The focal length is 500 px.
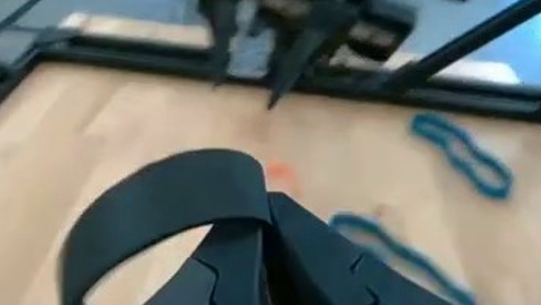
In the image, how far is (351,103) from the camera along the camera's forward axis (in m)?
0.694

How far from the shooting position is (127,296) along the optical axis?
1.326ft

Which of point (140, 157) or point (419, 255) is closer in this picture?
point (419, 255)

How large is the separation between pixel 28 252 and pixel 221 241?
0.406 metres

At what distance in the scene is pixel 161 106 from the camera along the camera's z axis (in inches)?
24.78

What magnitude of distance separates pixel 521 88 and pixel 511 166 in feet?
0.564

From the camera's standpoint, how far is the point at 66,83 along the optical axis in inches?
25.31

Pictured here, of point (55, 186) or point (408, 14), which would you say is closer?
point (408, 14)

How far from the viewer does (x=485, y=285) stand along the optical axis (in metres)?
0.470

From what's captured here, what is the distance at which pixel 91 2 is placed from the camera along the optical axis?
9.352 feet

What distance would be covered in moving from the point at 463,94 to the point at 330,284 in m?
0.706

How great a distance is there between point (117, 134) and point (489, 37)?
1.544 ft

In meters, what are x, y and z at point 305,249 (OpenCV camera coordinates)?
(0.005, 0.015, 0.079)

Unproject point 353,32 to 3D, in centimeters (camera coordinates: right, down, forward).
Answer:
(5.7, -8.4, 35.3)

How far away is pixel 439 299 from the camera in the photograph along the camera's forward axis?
0.214 ft

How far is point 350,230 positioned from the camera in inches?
19.46

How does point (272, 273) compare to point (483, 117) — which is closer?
point (272, 273)
